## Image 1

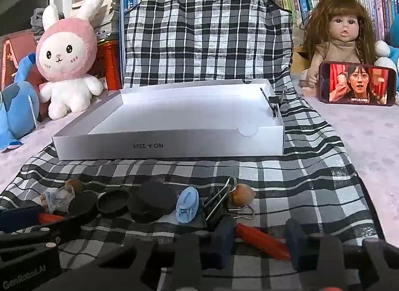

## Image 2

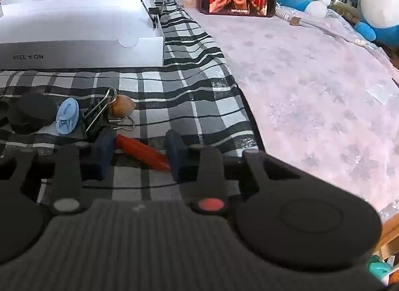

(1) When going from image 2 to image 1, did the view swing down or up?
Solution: up
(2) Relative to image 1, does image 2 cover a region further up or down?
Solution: down
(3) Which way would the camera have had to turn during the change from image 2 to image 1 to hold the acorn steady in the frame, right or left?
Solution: right
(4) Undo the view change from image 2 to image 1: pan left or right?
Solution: right
